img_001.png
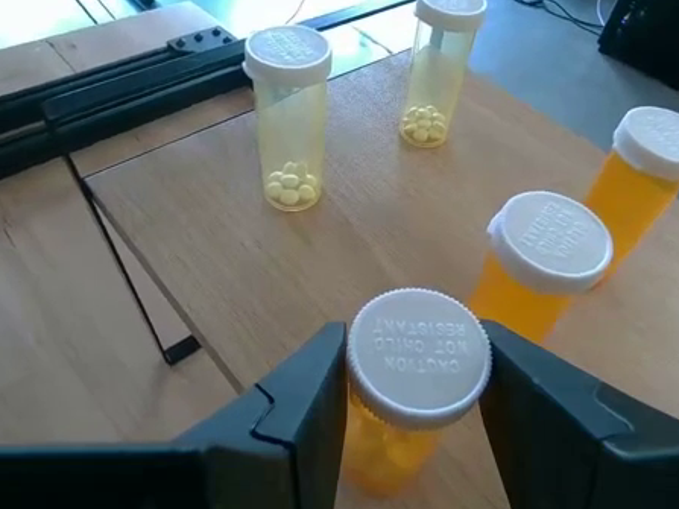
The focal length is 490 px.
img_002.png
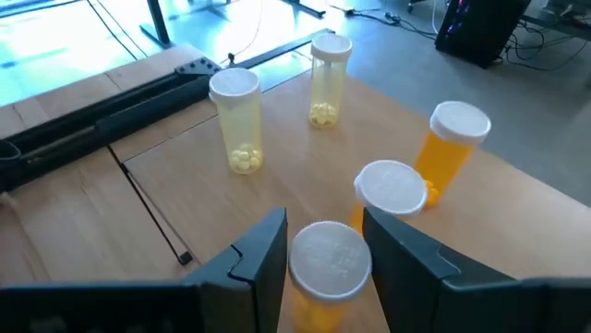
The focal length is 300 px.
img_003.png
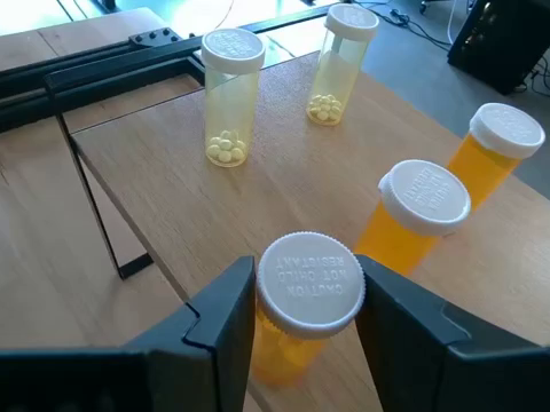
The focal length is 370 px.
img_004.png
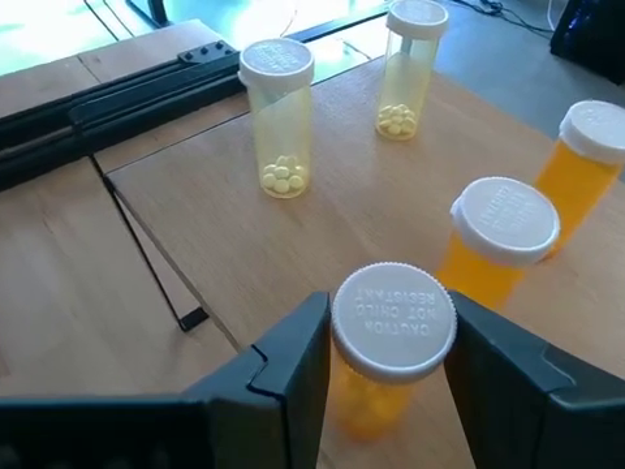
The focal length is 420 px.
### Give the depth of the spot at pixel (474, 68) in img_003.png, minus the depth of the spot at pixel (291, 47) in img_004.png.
85.2 inches

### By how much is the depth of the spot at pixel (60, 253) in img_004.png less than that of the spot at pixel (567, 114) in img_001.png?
62.5 inches

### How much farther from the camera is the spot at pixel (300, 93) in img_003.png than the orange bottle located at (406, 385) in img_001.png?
6.2 inches

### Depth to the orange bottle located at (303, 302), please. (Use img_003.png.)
Approximately 3.4 inches

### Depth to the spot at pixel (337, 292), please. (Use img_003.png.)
Approximately 3.5 inches

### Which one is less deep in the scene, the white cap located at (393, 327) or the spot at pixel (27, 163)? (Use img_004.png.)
The white cap located at (393, 327)

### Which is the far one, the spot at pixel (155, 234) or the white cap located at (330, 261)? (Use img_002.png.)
The spot at pixel (155, 234)

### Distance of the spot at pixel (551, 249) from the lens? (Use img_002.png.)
Approximately 6.5 inches

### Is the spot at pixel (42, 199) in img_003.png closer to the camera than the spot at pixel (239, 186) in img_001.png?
No

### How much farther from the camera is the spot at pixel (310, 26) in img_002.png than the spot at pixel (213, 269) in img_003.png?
96.1 inches

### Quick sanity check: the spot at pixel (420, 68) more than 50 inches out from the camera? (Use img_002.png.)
Yes

